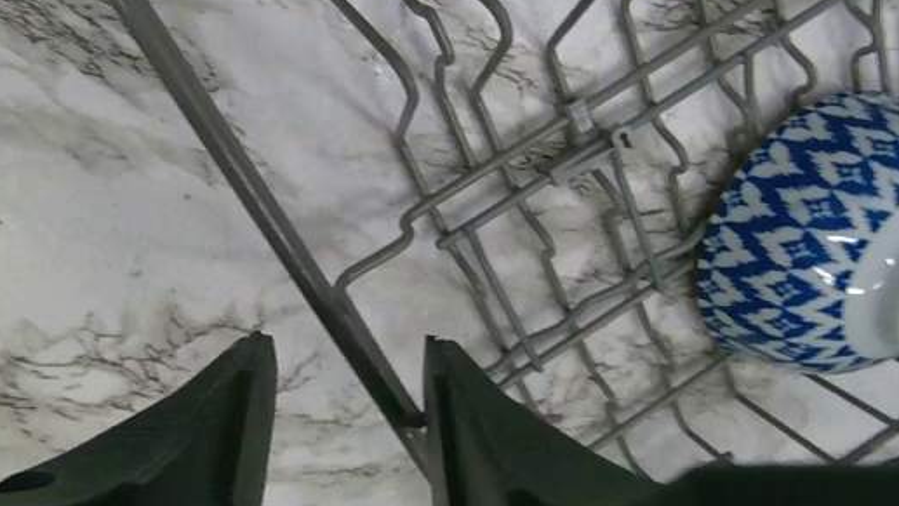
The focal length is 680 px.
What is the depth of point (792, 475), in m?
0.034
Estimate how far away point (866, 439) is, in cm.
37.1
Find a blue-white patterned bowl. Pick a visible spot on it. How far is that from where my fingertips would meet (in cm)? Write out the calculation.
Where the fingertips would meet: pixel (347, 354), depth ~ 14.9 cm
Blue-white patterned bowl: pixel (814, 251), depth ~ 23.3 cm
Forward = object depth - fingertip depth = 23.3 - 14.9 = 8.4 cm
Right of the fingertips ~ 15.8 cm
Down from the fingertips ~ -2.4 cm
Total distance = sqrt(forward**2 + right**2 + down**2) = sqrt(8.4**2 + 15.8**2 + (-2.4)**2) = 18.1 cm
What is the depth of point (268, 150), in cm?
20.9
